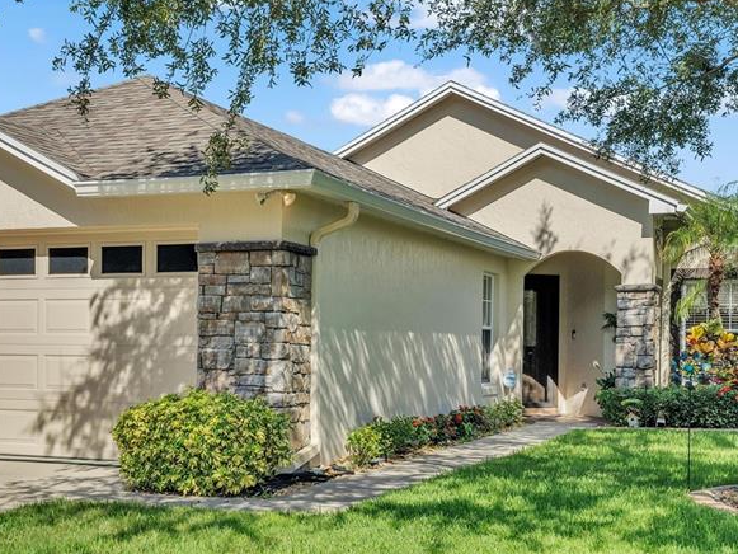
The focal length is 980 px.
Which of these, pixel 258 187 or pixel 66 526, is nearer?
pixel 66 526

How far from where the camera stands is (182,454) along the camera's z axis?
846 cm

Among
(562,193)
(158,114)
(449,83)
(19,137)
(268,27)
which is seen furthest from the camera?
(449,83)

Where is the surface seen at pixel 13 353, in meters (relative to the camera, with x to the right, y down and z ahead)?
(-3.97, 0.86, 10.63)

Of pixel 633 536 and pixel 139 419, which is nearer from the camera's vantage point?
pixel 633 536

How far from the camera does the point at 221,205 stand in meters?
9.65

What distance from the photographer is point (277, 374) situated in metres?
9.30

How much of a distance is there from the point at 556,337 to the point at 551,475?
28.6ft

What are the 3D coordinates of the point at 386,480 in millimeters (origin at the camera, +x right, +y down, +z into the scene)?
(167, 2006, 9710)

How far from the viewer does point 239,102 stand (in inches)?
327

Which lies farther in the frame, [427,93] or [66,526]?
[427,93]

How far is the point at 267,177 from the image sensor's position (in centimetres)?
895

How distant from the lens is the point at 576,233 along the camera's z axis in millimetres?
16466

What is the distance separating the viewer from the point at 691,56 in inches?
452

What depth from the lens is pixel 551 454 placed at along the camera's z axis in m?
11.7

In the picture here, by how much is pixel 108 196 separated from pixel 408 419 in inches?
189

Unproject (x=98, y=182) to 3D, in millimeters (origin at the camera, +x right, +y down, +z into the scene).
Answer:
(-2680, -940, 9500)

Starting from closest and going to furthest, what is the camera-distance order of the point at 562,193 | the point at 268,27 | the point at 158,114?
1. the point at 268,27
2. the point at 158,114
3. the point at 562,193

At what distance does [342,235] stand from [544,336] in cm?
881

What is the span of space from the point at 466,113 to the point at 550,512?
1328 centimetres

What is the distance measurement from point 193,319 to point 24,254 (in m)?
2.21

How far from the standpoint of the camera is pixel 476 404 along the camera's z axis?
1594 centimetres

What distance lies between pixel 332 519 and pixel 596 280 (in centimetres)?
1132
